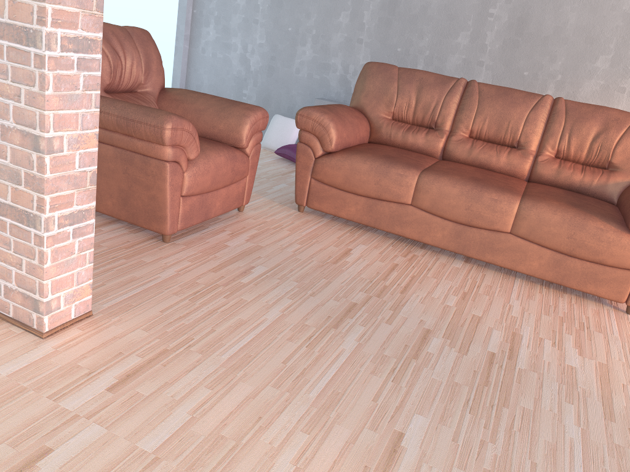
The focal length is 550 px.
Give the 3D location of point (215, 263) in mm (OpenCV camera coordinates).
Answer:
(-458, 126, 2517)

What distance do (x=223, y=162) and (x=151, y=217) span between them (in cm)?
48

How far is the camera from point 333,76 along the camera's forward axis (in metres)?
4.93

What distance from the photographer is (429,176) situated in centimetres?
307

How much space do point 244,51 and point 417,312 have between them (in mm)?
3691

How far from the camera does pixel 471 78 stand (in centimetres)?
446

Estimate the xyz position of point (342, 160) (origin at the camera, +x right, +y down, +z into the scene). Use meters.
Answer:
(0.16, -0.45, 3.22)

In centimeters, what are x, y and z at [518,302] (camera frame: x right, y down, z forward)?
(102, 33, 272)

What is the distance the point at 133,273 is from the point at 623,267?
236 centimetres

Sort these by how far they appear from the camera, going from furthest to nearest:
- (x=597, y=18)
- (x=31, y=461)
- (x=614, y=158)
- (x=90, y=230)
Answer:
(x=597, y=18)
(x=614, y=158)
(x=90, y=230)
(x=31, y=461)

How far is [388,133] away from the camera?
3680 millimetres

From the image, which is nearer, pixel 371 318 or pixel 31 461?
pixel 31 461

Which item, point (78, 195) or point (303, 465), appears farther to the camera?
point (78, 195)

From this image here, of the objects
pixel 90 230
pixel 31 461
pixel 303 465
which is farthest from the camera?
pixel 90 230

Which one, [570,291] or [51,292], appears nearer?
[51,292]

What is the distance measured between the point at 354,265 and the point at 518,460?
4.44 ft

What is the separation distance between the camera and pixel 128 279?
2224 millimetres

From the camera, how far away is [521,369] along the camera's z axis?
211 cm

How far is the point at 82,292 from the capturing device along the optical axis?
1.85 meters

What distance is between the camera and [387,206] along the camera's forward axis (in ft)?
10.5

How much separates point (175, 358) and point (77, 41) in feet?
3.28

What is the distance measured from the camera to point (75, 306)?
1.84 metres

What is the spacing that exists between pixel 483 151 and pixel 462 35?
1.44 meters
